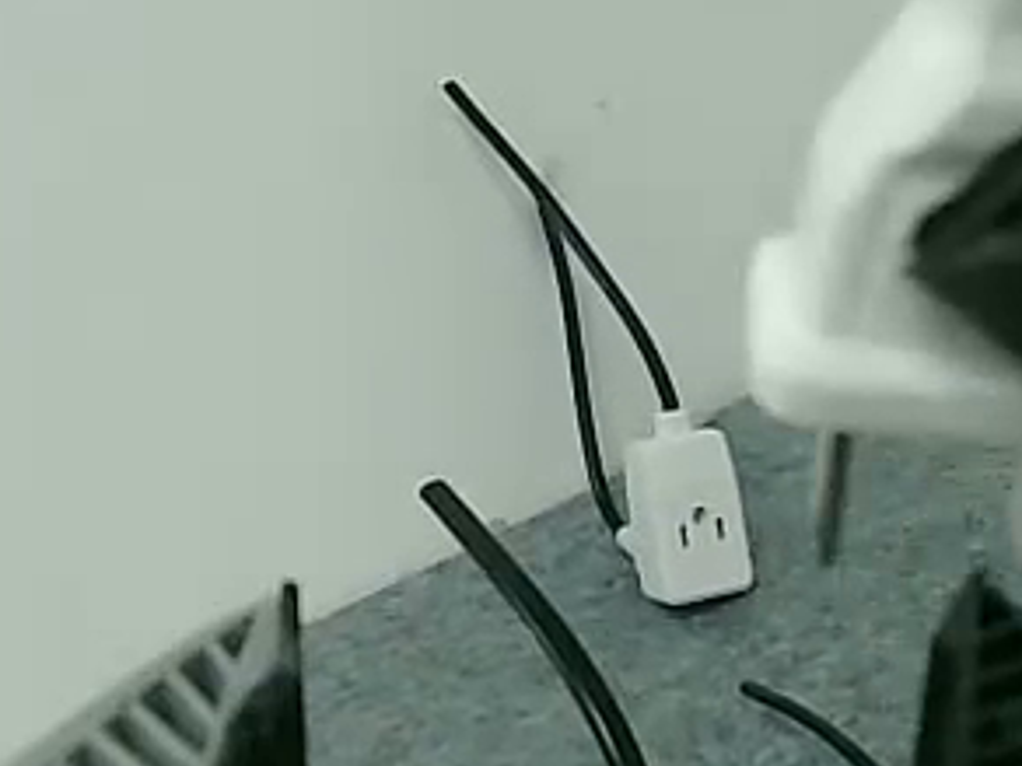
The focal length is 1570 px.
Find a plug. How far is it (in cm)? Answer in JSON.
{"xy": [684, 533], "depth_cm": 47.6}
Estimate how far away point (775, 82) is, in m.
0.575
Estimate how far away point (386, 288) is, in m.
0.528
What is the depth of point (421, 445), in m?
0.549
